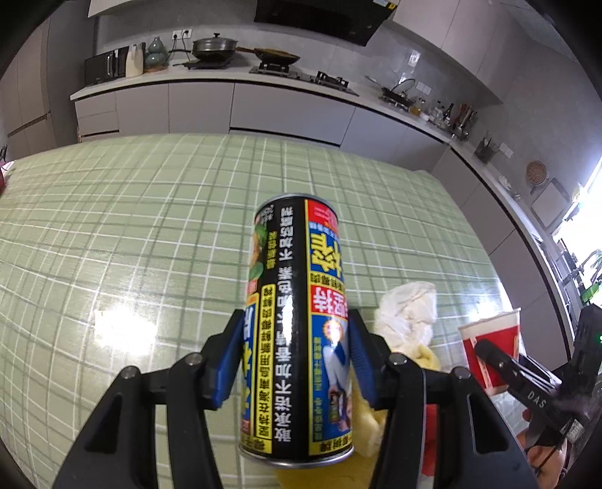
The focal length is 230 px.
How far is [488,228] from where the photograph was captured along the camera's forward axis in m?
1.089

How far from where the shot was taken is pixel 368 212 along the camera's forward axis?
31.7cm

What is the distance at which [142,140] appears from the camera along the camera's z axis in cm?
31.2

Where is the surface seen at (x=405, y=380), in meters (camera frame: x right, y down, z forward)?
(0.037, 0.041, 0.061)

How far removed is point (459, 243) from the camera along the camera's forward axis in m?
0.342

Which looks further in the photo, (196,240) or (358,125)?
(358,125)

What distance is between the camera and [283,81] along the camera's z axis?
1.084 meters

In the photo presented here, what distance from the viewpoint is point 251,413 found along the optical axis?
0.241 feet

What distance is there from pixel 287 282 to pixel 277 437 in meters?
0.064

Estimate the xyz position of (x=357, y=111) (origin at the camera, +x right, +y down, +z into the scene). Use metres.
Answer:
(0.417, -0.945, 1.251)

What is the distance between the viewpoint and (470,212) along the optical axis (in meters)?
1.240

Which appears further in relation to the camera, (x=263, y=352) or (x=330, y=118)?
(x=330, y=118)

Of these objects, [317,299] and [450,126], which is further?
[450,126]

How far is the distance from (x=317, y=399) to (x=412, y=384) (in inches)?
1.38

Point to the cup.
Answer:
[496,339]

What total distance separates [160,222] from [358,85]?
76.95 inches

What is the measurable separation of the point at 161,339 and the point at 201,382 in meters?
0.120

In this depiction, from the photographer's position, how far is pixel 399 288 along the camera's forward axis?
20.2cm
